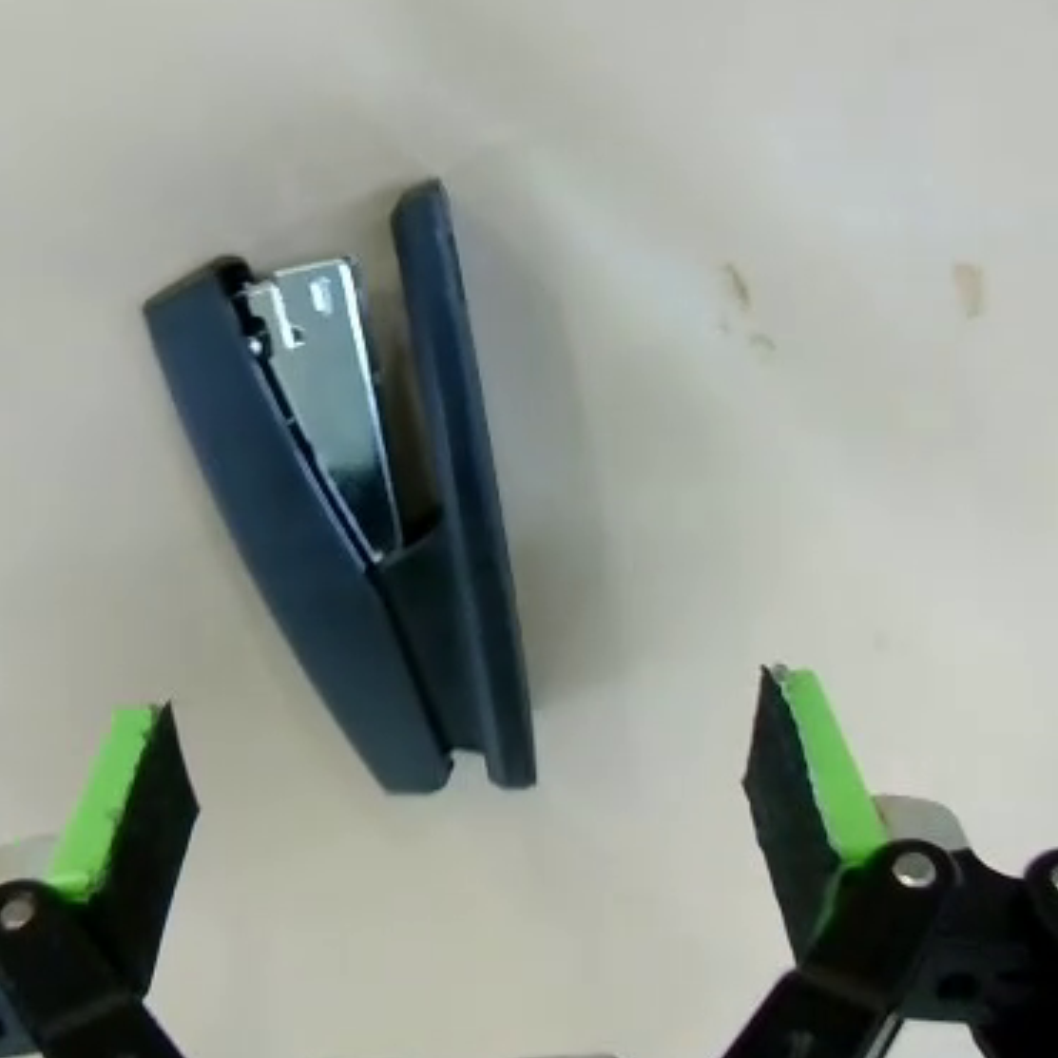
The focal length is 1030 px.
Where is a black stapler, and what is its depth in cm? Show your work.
Pixel: (394, 605)
Edges: (298, 266), (390, 789)
Size in the image = √((390 − 298)² + (789 − 266)²) = 531 px
Actual size ≈ 10.8 cm
Depth = focal length × actual size ÷ size in the image = 1030 × 10.8 ÷ 531 = 20.9 cm
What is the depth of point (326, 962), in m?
0.244
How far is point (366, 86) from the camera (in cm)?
20.6
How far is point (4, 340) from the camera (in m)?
0.216
